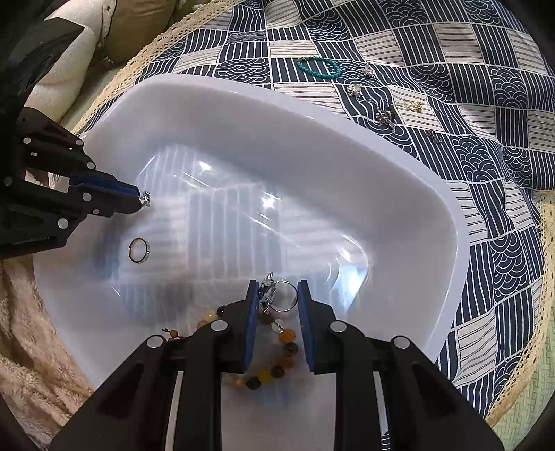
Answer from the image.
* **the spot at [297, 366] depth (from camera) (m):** 0.130
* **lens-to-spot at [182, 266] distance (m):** 0.154
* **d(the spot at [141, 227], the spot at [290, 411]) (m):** 0.198
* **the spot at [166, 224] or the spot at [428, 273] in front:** spot at [428, 273]
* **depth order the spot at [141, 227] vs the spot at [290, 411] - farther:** spot at [141, 227]
